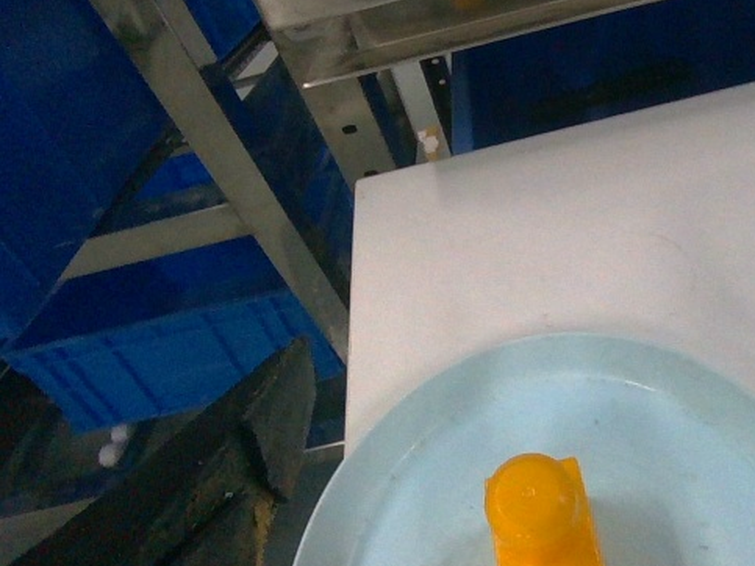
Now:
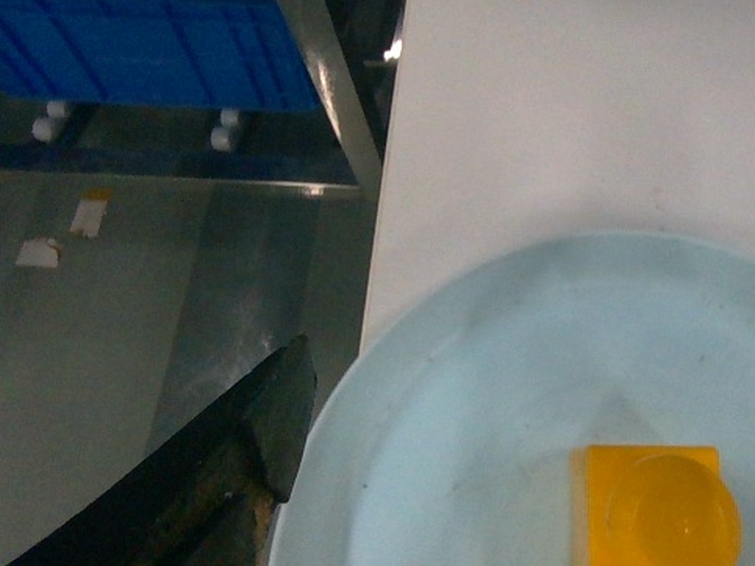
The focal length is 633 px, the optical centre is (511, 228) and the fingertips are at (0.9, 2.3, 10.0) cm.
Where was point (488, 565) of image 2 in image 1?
out of view
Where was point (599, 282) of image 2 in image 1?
[508, 386]
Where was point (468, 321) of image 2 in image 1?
[417, 440]
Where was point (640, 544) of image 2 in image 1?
[501, 511]
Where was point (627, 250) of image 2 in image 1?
[521, 356]
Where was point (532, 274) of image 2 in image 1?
[457, 392]
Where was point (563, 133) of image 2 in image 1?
[472, 296]
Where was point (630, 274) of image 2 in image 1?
[529, 373]
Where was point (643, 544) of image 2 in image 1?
[503, 511]
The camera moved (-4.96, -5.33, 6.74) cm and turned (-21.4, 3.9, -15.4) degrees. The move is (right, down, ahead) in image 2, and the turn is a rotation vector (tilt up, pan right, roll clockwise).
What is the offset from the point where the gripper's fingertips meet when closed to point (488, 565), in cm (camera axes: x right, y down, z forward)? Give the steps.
Same point in image 1: out of view, so can't triangulate
Depth by eye ≈ 16.6 cm
Right of the camera = (x - centre x) * depth / focal length = (488 - 511) * 16.6 / 633 = -0.6 cm
Down from the camera = (y - centre y) * depth / focal length = (565 - 228) * 16.6 / 633 = 8.8 cm
From the fingertips = (right, down, depth) - fingertips = (-0.6, 8.8, 16.6) - (0.9, 2.3, 10.0) = (-1.5, 6.5, 6.6) cm
Between the fingers? no
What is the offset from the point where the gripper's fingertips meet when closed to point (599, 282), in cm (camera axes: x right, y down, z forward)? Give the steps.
Same point in image 1: (508, 386)
Lens distortion: small
Corrected for the turn = (508, 386) rotated by (21.4, -3.9, 15.4) degrees = (456, 137)
Disparity in y = 137 - 282 = -145 px
Pixels from centre = 137 - 228 = -91 px
Depth = (focal length * move down - pixels from centre * move ahead) / disparity = (633 * (-5.33) - (-91) * 6.74) / (-145) = (-3373.89 - (-613.34)) / (-145) = -2760.55 / (-145) = 19.0 cm
Right of the camera = (x - centre x) * depth / focal length = (599 - 511) * 19.0 / 633 = 2.6 cm
Down from the camera = (y - centre y) * depth / focal length = (282 - 228) * 19.0 / 633 = 1.6 cm
From the fingertips = (right, down, depth) - fingertips = (2.6, 1.6, 19.0) - (0.9, 2.3, 10.0) = (1.7, -0.7, 9.0) cm
Between the fingers? no
